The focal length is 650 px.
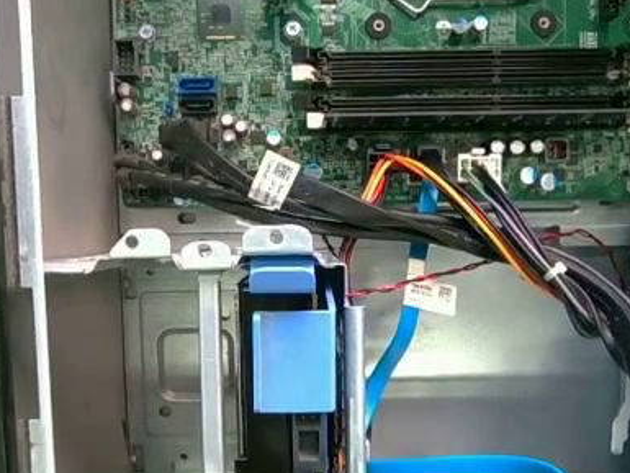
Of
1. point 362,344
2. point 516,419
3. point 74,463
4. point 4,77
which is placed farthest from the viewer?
point 516,419

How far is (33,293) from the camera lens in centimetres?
15.1

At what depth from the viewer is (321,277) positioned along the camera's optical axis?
0.172 meters

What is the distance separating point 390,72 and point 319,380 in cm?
17.4

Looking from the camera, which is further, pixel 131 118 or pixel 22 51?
pixel 131 118

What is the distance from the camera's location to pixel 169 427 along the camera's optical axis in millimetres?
314

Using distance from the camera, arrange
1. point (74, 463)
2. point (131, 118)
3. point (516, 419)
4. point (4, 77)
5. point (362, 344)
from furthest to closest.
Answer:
point (516, 419) → point (131, 118) → point (74, 463) → point (362, 344) → point (4, 77)

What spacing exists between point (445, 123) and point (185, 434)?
19.2cm

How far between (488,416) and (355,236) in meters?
0.139

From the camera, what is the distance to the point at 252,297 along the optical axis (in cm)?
16.3

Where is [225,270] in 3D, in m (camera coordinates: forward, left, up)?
(0.164, 0.023, -0.009)

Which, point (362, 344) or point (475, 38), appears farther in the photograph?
point (475, 38)

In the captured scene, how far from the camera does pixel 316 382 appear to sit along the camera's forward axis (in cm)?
16.3

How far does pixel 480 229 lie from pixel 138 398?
182mm

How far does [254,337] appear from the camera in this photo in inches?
6.36

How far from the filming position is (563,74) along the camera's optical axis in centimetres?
29.9

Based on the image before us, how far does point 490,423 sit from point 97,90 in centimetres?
24.3

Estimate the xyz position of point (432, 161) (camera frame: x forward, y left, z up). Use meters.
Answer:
(0.268, -0.047, 0.030)

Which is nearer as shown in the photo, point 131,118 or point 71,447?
point 71,447

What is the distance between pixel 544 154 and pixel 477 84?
45 mm

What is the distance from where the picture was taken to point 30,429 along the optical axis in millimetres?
150

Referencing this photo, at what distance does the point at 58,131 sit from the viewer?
0.228 metres

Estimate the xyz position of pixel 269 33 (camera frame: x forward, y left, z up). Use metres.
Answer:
(0.301, 0.021, 0.091)
